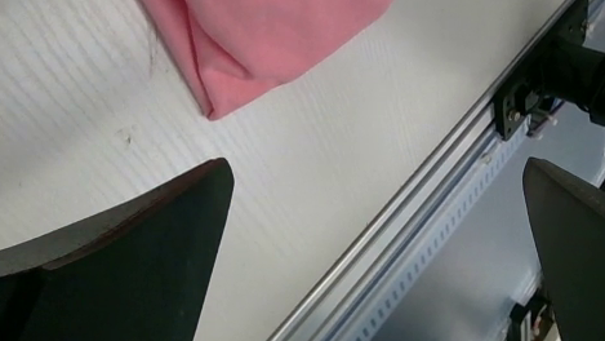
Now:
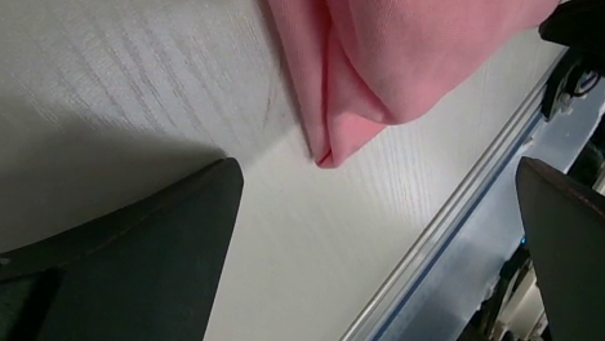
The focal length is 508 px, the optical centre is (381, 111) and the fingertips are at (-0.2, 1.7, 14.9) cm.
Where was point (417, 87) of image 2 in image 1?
[258, 46]
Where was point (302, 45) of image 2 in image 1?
[162, 12]
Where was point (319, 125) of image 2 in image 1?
[196, 81]
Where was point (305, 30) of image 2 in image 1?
[161, 0]
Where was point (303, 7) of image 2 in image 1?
out of view
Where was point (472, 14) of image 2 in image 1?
out of view
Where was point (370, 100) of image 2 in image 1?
[226, 57]
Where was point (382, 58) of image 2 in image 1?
[208, 14]
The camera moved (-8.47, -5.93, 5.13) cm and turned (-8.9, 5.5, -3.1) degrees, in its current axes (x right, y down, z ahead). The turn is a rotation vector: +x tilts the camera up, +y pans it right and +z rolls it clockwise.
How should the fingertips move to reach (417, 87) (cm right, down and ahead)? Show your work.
Same point in image 1: (258, 46)
Lens distortion: small
With the camera's turn undone = (258, 46) rotated by (8.9, -5.5, 3.1) degrees = (206, -48)
Parallax in x = 206 - 417 = -211 px
Pixels from centre = 206 - 381 = -175 px
Depth = (focal length * move right - pixels from centre * move ahead) / parallax = (508 * (-8.47) - (-175) * 5.13) / (-211) = (-4302.76 - (-897.75)) / (-211) = -3405.01 / (-211) = 16.1 cm
Right of the camera = (x - centre x) * depth / focal length = (417 - 381) * 16.1 / 508 = 1.1 cm
Down from the camera = (y - centre y) * depth / focal length = (87 - 111) * 16.1 / 508 = -0.8 cm
From the fingertips = (right, down, depth) - fingertips = (1.1, -0.8, 16.1) - (-0.2, 1.7, 14.9) = (1.3, -2.5, 1.2) cm
Would closing now pinch that exact spot? no
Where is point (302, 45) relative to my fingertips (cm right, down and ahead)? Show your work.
Same point in image 1: (162, 12)
Lens distortion: small
With the camera's turn undone = (162, 12) rotated by (8.9, -5.5, 3.1) degrees = (98, -95)
Parallax in x = 98 - 302 = -204 px
Pixels from centre = 98 - 381 = -283 px
Depth = (focal length * move right - pixels from centre * move ahead) / parallax = (508 * (-8.47) - (-283) * 5.13) / (-204) = (-4302.76 - (-1451.79)) / (-204) = -2850.97 / (-204) = 14.0 cm
Right of the camera = (x - centre x) * depth / focal length = (302 - 381) * 14.0 / 508 = -2.2 cm
Down from the camera = (y - centre y) * depth / focal length = (45 - 111) * 14.0 / 508 = -1.8 cm
From the fingertips = (right, down, depth) - fingertips = (-2.2, -1.8, 14.0) - (-0.2, 1.7, 14.9) = (-2.0, -3.5, -0.9) cm
Would closing now pinch that exact spot? no
